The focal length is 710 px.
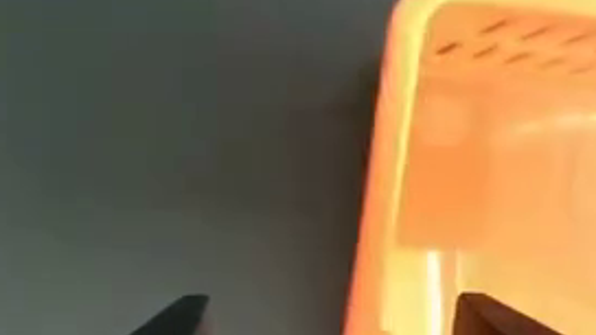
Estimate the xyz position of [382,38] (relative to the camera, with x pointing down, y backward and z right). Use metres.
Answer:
(-0.028, -0.157, 0.018)

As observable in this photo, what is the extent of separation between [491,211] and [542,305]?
0.027 metres

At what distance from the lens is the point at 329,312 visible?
0.167 m

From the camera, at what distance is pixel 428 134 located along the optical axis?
0.522 ft

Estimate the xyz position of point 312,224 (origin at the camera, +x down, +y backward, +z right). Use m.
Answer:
(0.013, -0.163, 0.003)

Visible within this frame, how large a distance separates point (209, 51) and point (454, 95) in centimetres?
5.4

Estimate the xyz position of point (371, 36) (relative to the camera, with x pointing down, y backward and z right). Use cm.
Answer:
(-2.8, -15.7, 1.6)

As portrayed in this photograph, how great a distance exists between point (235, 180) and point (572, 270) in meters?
0.082

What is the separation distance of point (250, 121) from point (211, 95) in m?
0.010

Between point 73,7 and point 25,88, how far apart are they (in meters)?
0.020

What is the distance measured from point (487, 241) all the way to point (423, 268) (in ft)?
0.052

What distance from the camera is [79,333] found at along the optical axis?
0.535ft

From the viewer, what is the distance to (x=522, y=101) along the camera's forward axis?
0.522 ft

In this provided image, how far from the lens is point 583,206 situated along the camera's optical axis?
0.542ft

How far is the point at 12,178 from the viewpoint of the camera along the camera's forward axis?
15.6 cm

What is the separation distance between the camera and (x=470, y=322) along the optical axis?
0.100m

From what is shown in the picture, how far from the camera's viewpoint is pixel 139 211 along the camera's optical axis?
0.523 feet

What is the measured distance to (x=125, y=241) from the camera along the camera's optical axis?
160 mm
